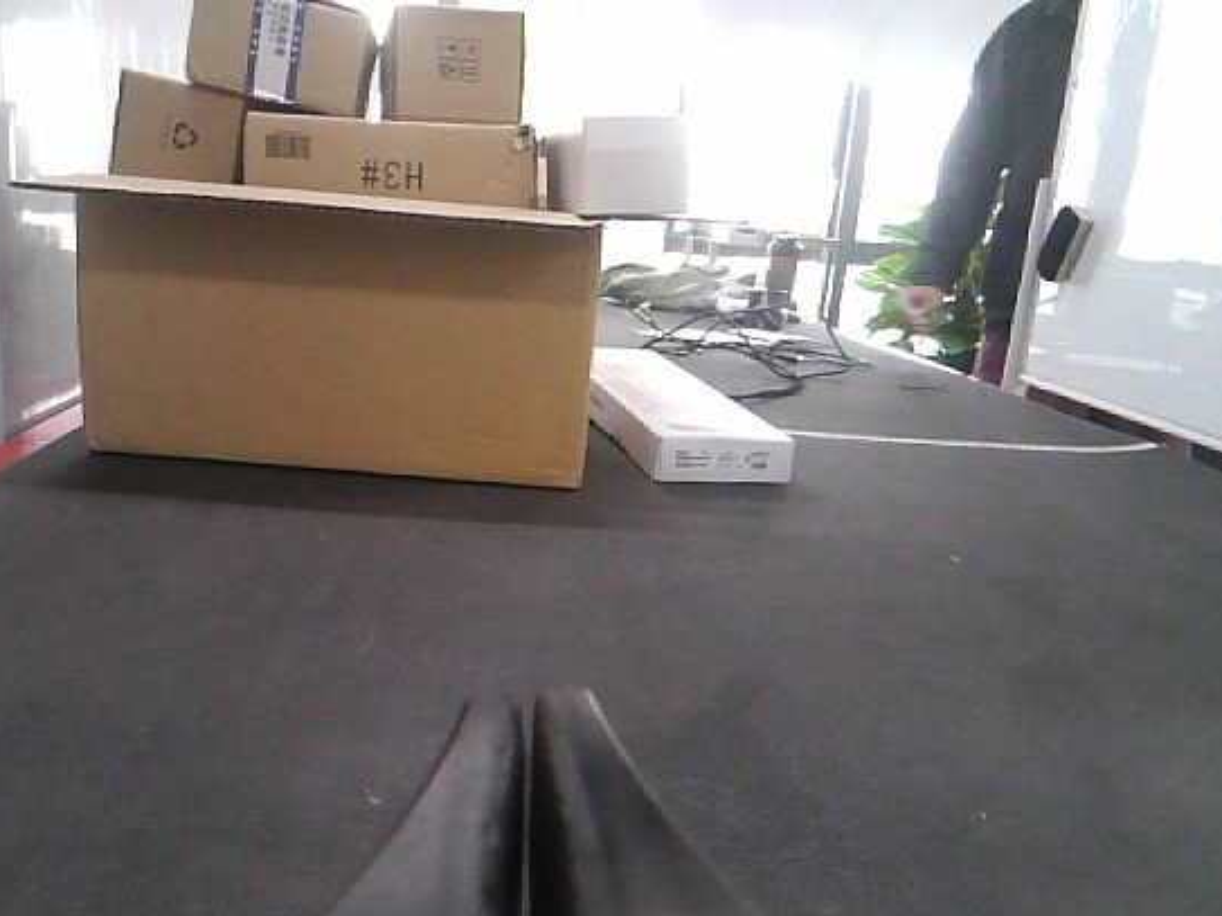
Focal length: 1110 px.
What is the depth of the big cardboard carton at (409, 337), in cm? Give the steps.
True size: about 43.7 cm
Edges: (80, 310), (590, 352)
Apparent size = sqrt((590 - 80)^2 + (352 - 310)^2) = 512 px
Depth = focal length * true size / apparent size = 1110 * 43.7 / 512 = 94.7 cm
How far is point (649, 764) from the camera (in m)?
0.528
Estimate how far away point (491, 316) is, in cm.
95.4
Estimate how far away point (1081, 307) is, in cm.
166.4
